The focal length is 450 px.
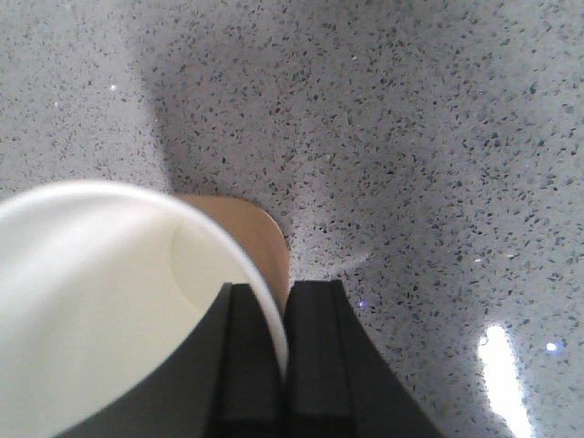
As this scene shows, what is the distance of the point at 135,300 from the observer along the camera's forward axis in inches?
6.50

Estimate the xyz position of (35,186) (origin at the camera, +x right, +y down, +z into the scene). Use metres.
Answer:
(-0.140, -0.007, 0.259)

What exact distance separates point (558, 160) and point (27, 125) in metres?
0.268

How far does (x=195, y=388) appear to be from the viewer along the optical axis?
0.067m

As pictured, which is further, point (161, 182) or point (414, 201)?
point (161, 182)

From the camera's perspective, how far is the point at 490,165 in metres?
0.198

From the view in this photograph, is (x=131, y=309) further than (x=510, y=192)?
No

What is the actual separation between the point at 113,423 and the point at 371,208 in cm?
16.7

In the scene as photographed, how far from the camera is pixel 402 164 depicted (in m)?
0.207

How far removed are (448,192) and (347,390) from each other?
5.94 inches

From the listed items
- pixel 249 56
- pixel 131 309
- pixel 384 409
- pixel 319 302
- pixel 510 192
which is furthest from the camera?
pixel 249 56

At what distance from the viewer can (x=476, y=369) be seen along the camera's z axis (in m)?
0.208

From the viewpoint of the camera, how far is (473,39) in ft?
0.642

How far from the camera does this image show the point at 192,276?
0.196m

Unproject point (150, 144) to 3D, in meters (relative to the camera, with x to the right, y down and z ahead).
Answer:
(-0.069, -0.029, 0.239)

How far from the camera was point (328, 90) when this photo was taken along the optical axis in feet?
0.696

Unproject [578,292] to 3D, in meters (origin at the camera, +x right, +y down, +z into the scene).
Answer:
(0.127, 0.040, 0.193)

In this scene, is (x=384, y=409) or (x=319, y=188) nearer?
(x=384, y=409)

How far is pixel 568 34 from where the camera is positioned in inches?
7.32

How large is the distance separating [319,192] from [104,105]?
12.2 cm

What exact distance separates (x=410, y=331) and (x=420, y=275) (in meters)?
0.028

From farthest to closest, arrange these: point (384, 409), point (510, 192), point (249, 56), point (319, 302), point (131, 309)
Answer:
point (249, 56), point (510, 192), point (131, 309), point (319, 302), point (384, 409)

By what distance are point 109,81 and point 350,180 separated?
0.135 m
